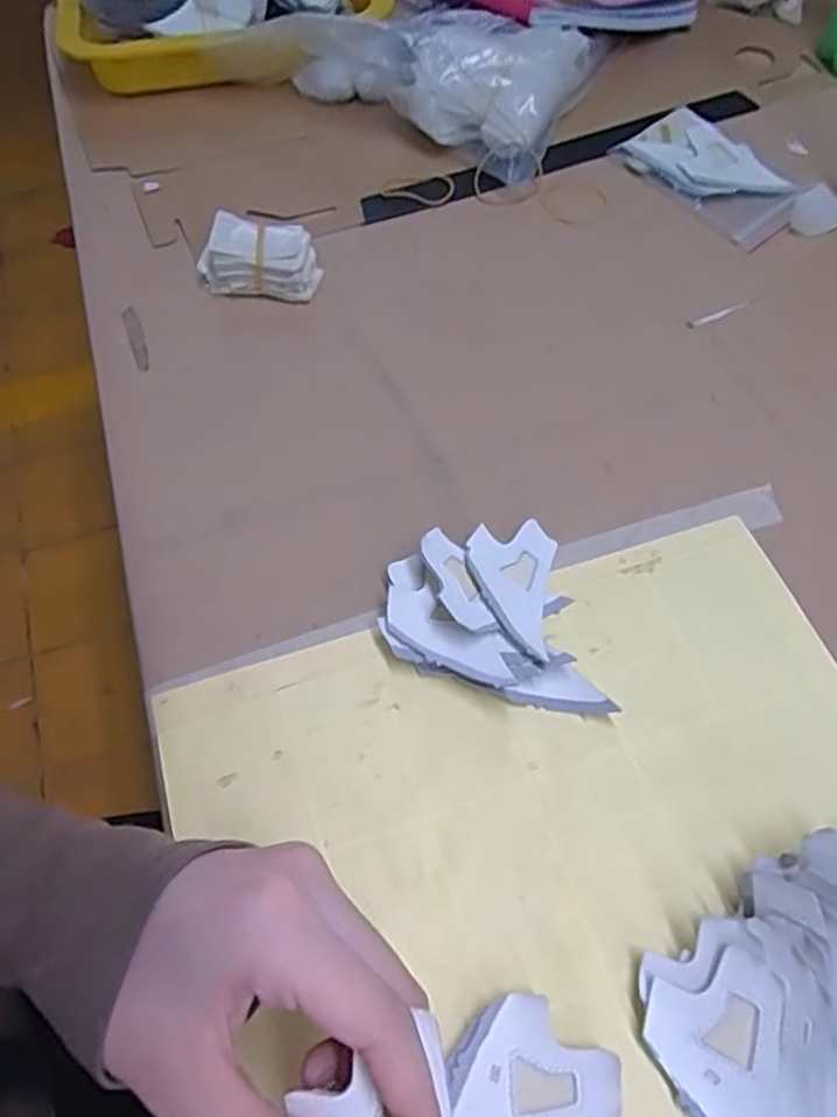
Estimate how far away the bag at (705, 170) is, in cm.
52.3
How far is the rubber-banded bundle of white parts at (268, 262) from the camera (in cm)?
48.2
